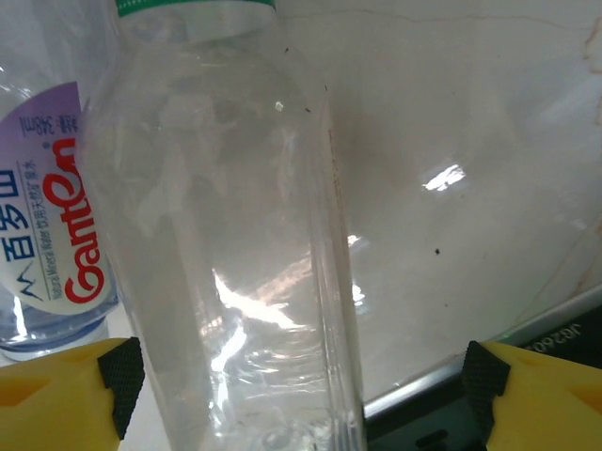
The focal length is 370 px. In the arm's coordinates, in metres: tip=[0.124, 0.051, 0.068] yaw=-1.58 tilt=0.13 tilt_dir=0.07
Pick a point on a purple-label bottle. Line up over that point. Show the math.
Purple-label bottle: pixel (46, 217)
Going straight down, the gripper lands at: (305, 268)
Error right in the picture ~ -0.071 m
Error up in the picture ~ 0.031 m
Picture right, in the arm's axes = (cos(yaw), sin(yaw)) = (cos(-1.58), sin(-1.58)) = (-0.009, -1.000)
Picture up, in the arm's axes = (-sin(yaw), cos(yaw)) = (1.000, -0.009)
Move = error right * picture right + error up * picture up = -0.071 * (-0.009, -1.000) + 0.031 * (1.000, -0.009) = (0.032, 0.071) m
New position = tip + move = (0.124, 0.051) + (0.032, 0.071) = (0.156, 0.122) m
Distance to move = sqrt(0.032**2 + 0.071**2) = 0.078 m
Lined up already (within 0.02 m)? 0.078 >= 0.02, so no
